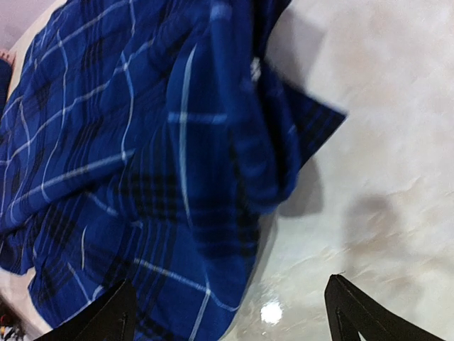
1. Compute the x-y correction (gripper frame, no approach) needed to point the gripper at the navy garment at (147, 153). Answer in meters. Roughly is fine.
left: 0.06 meters / up: 0.03 meters
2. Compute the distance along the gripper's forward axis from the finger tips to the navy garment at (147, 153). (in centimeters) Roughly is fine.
9 centimeters
